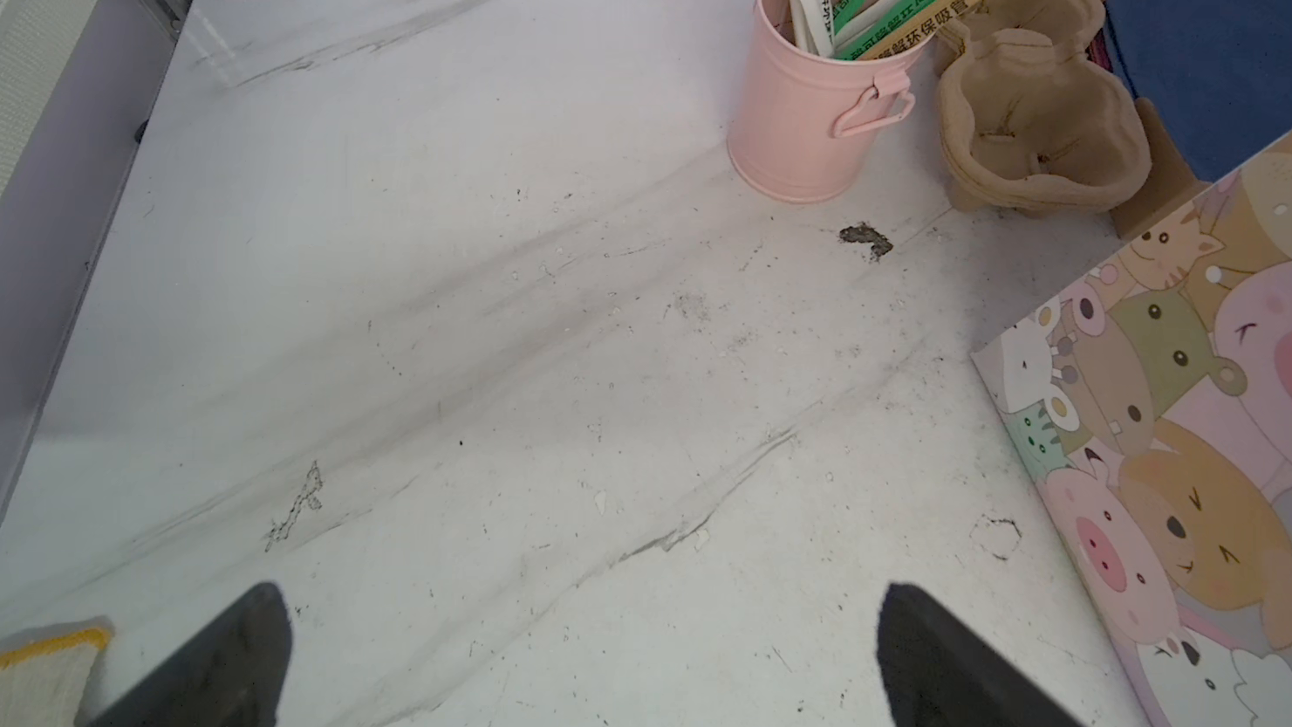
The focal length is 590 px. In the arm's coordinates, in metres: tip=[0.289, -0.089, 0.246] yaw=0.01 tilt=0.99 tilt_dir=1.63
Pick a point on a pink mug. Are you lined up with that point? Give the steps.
Pink mug: pixel (817, 106)
Spot straight below the gripper: (616, 644)
Gap right in the image ≈ 0.119 m
Gap up in the image ≈ 0.236 m
Image right, in the arm's axes = (cos(yaw), sin(yaw)) = (cos(0.01), sin(0.01)) = (1.000, 0.010)
Image up, in the arm's axes = (-sin(yaw), cos(yaw)) = (-0.010, 1.000)
Move = gap right × image right + gap up × image up = 0.119 × (1.000, 0.010) + 0.236 × (-0.010, 1.000) = (0.117, 0.237) m
Goal = tip + move = (0.289, -0.089) + (0.117, 0.237) = (0.406, 0.148) m
Length of the move = √(0.117² + 0.237²) = 0.264 m
Lined up (within 0.02 m)? 0.264 ≥ 0.02, so no
